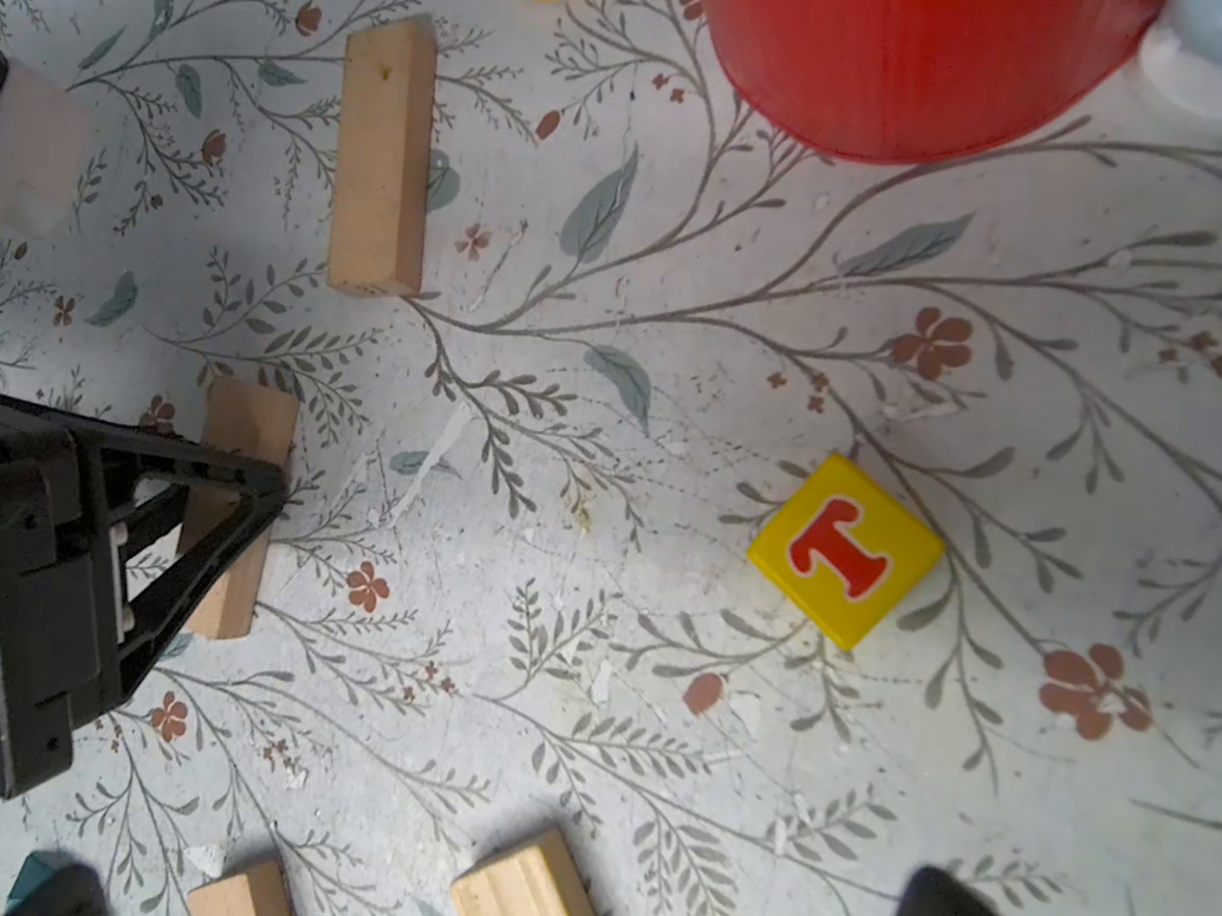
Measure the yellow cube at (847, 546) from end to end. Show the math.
Actual size ~ 2.9 cm
Edge pixels: (795, 602), (894, 499)
Size in the image = sqrt((894 - 795)**2 + (602 - 499)**2) = 143 px
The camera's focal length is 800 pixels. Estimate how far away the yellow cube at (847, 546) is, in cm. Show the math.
Distance from the camera = focal length * actual size / size in the image = 800 * 2.9 / 143 = 16.2 cm
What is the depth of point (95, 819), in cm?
27.7
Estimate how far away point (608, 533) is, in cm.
21.1
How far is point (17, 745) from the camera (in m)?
0.16
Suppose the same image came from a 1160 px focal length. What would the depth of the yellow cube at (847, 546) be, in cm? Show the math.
Distance from the camera = focal length * actual size / size in the image = 1160 * 2.9 / 143 = 23.5 cm
